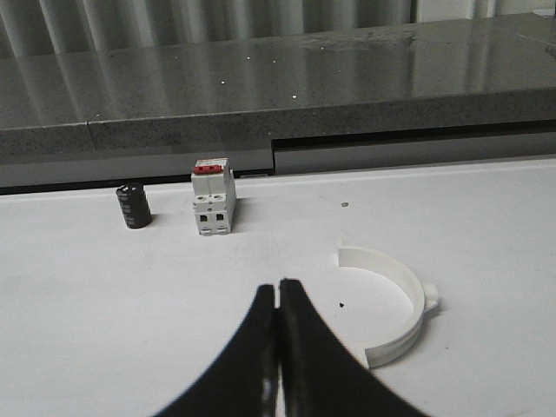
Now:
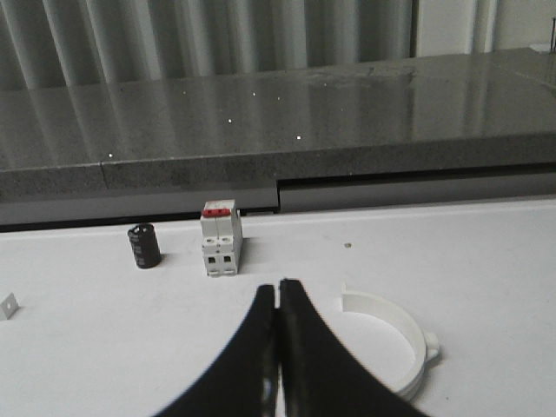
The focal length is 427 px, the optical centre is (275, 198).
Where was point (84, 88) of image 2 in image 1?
[73, 55]
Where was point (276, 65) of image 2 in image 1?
[272, 32]
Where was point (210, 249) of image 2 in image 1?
[202, 207]
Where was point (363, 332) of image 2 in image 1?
[360, 286]
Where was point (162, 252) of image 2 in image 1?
[152, 212]
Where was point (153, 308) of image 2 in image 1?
[143, 266]
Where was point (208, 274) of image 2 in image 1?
[200, 233]
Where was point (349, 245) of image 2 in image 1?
[346, 204]
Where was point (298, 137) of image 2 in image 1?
[293, 96]
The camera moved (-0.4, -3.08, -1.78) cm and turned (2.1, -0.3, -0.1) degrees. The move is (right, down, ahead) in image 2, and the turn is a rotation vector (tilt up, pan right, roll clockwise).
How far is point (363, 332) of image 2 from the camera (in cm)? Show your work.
Same point in image 1: (360, 286)
Lens distortion: small
Without the rotation = (360, 286) rotated by (-2.1, 0.3, 0.1) degrees = (363, 303)
Disparity in y = 303 - 332 = -29 px
Pixels from centre = 303 - 198 = 105 px
Depth = (focal length * move down - pixels from centre * move ahead) / disparity = (427 * (-3.08) - 105 * (-1.78)) / (-29) = (-1315.16 - (-186.9)) / (-29) = -1128.26 / (-29) = 38.9 cm
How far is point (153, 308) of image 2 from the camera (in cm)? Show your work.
Same point in image 1: (143, 266)
Lens distortion: small
Without the rotation = (143, 266) rotated by (-2.1, 0.3, 0.1) degrees = (144, 282)
Disparity in y = 282 - 308 = -26 px
Pixels from centre = 282 - 198 = 84 px
Depth = (focal length * move down - pixels from centre * move ahead) / disparity = (427 * (-3.08) - 84 * (-1.78)) / (-26) = (-1315.16 - (-149.52)) / (-26) = -1165.64 / (-26) = 44.8 cm
